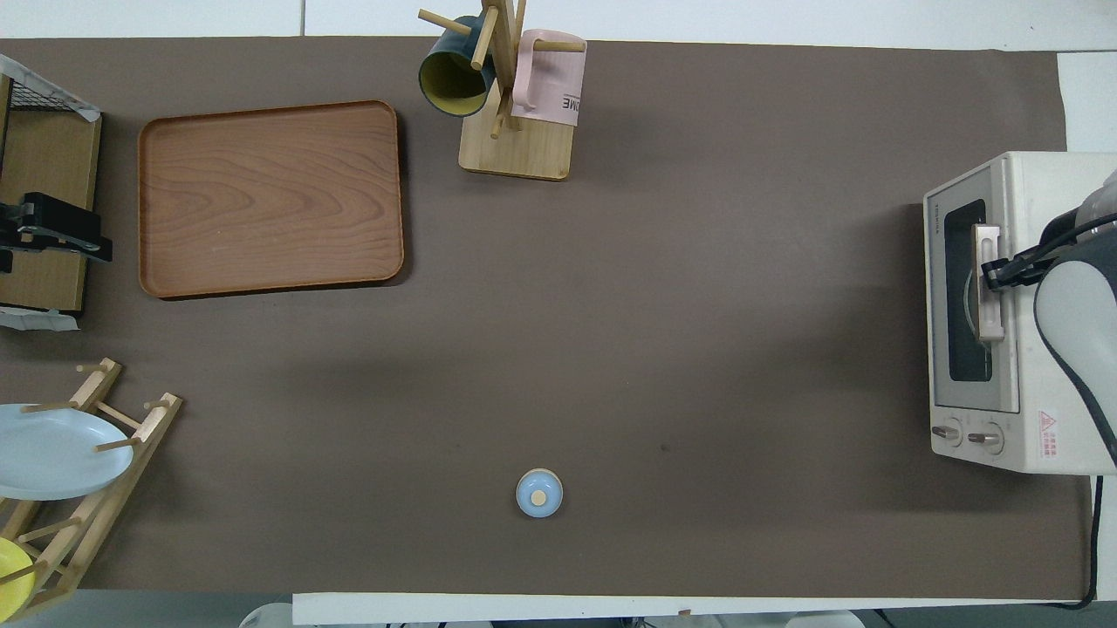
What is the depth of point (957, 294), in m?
0.820
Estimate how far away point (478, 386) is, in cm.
84.3
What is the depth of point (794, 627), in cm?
90.3
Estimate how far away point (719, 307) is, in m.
0.850
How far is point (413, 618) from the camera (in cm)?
81.7
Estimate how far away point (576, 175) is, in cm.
87.4
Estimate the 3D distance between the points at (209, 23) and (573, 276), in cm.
66.5
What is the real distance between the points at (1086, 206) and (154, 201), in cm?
108.2
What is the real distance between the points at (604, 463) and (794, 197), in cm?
47.6
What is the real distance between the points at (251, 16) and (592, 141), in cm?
54.6
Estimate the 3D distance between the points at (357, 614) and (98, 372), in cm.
48.6
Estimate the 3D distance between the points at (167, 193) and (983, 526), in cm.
124.8
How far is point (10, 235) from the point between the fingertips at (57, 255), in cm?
8.9
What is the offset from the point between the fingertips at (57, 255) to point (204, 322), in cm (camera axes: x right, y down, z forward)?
-5.0, 6.4, 30.8
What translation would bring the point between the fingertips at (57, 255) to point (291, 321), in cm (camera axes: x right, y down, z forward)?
7.2, 6.3, 31.0
